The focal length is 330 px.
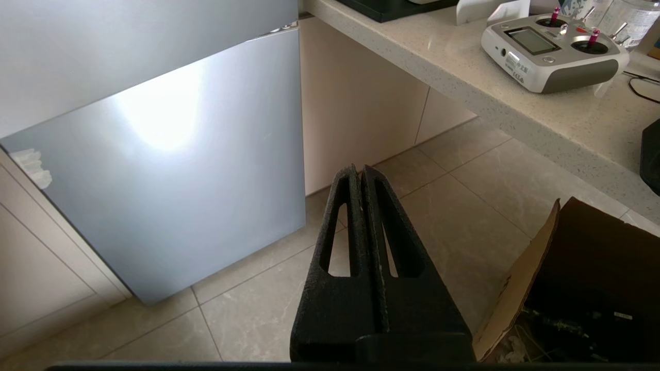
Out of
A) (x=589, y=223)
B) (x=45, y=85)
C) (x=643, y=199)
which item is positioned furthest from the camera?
(x=589, y=223)

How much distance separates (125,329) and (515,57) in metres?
1.239

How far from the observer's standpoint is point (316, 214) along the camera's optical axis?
52.79 inches

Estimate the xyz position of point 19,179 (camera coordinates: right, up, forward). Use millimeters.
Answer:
(-665, 6, 707)

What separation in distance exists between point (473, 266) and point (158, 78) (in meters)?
1.128

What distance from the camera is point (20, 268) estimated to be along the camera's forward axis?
2.720 feet

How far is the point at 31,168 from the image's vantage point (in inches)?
24.85

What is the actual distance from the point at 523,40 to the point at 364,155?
880mm

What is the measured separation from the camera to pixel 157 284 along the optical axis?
1.017 metres

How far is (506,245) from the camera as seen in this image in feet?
4.137

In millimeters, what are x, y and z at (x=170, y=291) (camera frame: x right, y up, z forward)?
(-522, -352, 1070)

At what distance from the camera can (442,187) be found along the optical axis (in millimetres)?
1466

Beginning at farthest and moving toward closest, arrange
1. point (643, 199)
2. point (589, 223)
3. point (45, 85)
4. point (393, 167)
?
1. point (393, 167)
2. point (589, 223)
3. point (45, 85)
4. point (643, 199)

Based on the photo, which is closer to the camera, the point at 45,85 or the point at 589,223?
the point at 45,85

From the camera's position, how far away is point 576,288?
105.5 centimetres

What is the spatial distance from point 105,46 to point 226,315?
2.702 ft

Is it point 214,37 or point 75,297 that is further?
point 75,297

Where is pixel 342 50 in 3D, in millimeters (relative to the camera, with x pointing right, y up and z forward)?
(28, 385, 983)

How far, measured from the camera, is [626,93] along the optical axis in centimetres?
51.2

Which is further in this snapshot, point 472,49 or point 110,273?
point 110,273

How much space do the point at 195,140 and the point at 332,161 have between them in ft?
1.916

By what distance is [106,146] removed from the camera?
68.4 cm

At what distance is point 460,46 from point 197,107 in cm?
55.2
